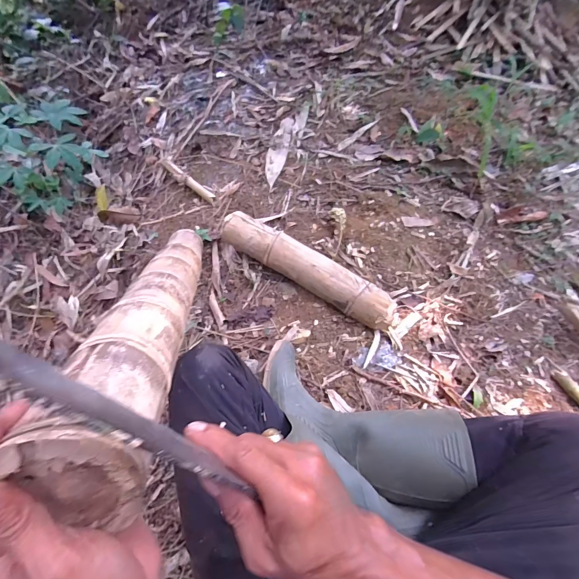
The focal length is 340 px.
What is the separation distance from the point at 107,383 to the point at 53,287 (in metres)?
0.989

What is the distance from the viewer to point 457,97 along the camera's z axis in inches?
46.24

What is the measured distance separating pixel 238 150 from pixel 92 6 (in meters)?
1.572

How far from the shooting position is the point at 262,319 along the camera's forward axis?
0.784 metres

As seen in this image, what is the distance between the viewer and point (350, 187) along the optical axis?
37.77 inches

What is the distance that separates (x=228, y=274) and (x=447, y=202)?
2.095ft

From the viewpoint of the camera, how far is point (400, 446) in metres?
0.503

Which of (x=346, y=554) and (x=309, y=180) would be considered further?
(x=309, y=180)

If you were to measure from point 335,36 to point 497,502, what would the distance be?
1.779 meters

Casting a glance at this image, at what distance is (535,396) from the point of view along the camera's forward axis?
0.673 m

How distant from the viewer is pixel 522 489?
42.2cm

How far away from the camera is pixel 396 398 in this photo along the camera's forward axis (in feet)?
2.169

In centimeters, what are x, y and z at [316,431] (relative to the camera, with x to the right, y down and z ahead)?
(4.5, 23.3, 55.4)

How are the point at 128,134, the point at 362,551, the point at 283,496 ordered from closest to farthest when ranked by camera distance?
the point at 283,496
the point at 362,551
the point at 128,134

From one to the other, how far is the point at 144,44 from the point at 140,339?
1828mm

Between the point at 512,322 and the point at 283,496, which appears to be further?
the point at 512,322

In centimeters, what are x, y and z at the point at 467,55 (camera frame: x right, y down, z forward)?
(73.5, -96.7, 139.6)

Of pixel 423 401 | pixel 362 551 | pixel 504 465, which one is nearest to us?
pixel 362 551

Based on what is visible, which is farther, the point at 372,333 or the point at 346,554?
the point at 372,333

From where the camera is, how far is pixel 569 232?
0.903 metres

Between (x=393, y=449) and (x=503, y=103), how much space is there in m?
1.294

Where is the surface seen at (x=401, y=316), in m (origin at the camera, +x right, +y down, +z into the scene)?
(0.256, 0.062, 0.770)

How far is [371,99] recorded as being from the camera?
120.1cm
